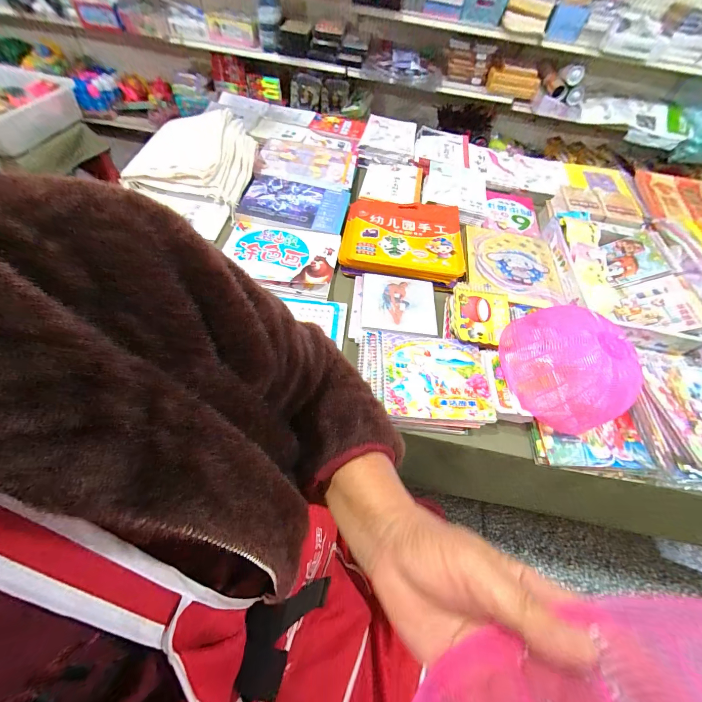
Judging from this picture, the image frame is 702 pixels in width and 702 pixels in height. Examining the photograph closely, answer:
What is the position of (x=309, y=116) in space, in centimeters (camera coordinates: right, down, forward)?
(-15.7, -88.3, 115.0)

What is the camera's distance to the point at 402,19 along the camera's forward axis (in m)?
1.46

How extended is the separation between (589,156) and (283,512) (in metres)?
2.65

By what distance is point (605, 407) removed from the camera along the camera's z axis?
0.54 metres

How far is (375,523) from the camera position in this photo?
0.727 ft

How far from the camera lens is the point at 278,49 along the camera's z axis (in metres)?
1.51

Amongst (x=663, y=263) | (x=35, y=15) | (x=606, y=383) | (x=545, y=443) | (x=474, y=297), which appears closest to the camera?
(x=606, y=383)

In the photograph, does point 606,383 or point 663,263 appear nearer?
point 606,383

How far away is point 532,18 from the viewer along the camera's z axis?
4.531 feet

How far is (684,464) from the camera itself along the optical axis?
559mm

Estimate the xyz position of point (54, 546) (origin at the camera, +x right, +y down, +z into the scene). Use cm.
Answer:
(-12.4, 8.1, 12.7)

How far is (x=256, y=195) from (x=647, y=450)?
1.08 metres

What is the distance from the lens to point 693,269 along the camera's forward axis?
79.9 centimetres

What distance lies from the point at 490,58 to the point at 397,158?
1.07 metres

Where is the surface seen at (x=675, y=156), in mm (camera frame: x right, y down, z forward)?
(1719, -1033, 1619)

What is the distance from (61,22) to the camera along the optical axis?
154.1 cm

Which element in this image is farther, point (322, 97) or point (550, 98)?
point (322, 97)

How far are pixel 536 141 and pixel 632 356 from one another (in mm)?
2045

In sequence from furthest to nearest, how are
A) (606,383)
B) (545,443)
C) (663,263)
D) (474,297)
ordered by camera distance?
(663,263) > (474,297) > (545,443) > (606,383)

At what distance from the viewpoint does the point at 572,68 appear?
1.46m

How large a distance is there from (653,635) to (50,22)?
2812mm

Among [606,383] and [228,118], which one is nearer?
[606,383]

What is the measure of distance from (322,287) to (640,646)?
2.215 ft
